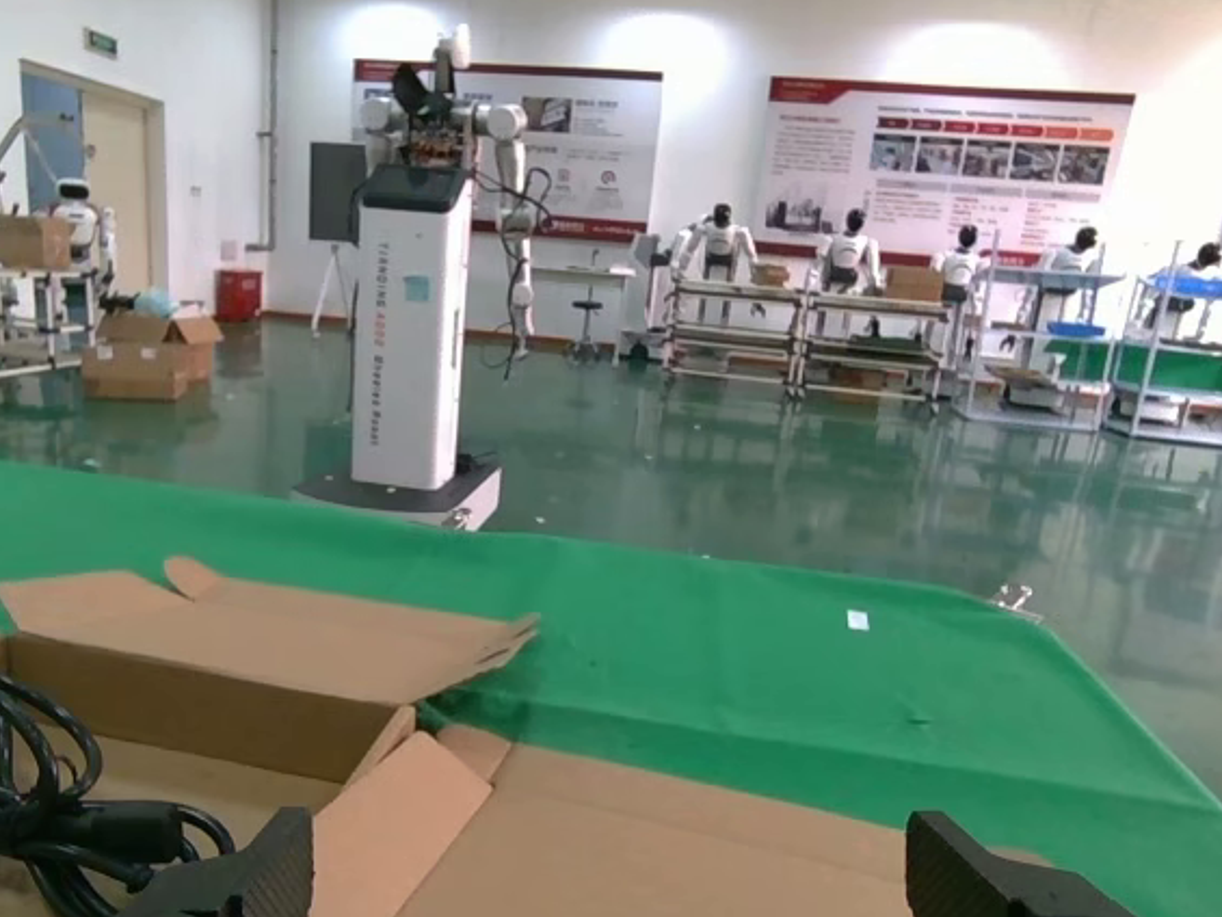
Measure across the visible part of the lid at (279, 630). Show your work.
Physical span ≈ 32.1 cm
Endpoints: (1, 583), (496, 667)
Span in the image = √((496 − 1)² + (667 − 583)²) = 502 px
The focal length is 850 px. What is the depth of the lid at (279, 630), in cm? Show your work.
Depth = focal length × physical span / span in the image = 850 × 32.1 / 502 = 54.4 cm
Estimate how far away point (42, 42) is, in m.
5.19
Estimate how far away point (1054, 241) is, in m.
6.08
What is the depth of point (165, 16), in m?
5.99
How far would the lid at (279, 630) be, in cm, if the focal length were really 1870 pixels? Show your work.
Depth = focal length × physical span / span in the image = 1870 × 32.1 / 502 = 119.6 cm
